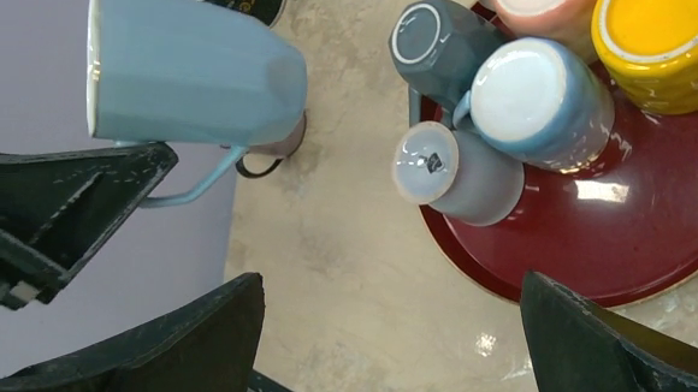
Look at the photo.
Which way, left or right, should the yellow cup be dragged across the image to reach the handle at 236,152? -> left
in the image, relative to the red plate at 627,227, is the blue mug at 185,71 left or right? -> left
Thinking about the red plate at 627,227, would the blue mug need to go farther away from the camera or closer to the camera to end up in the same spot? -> farther
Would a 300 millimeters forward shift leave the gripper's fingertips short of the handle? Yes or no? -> no
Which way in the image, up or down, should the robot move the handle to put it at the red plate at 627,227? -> down
